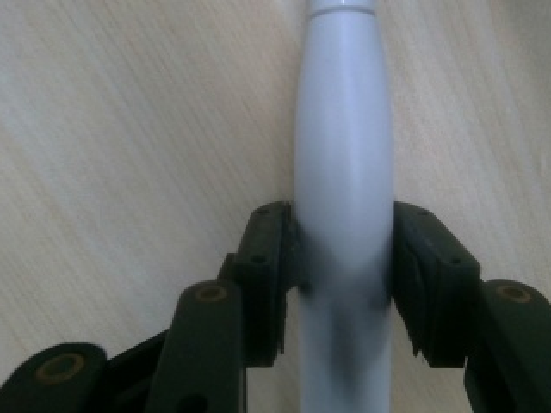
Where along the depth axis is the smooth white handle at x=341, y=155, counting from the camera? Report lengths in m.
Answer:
I'd say 0.079 m.
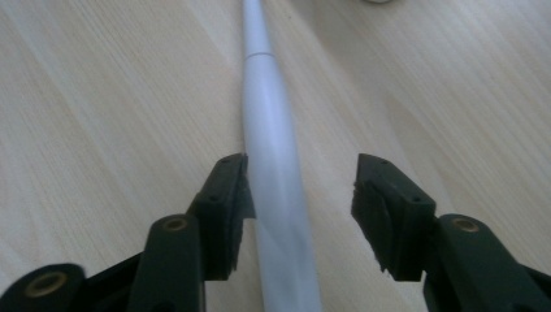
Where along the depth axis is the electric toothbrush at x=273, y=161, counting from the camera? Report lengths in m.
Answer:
I'd say 0.117 m.
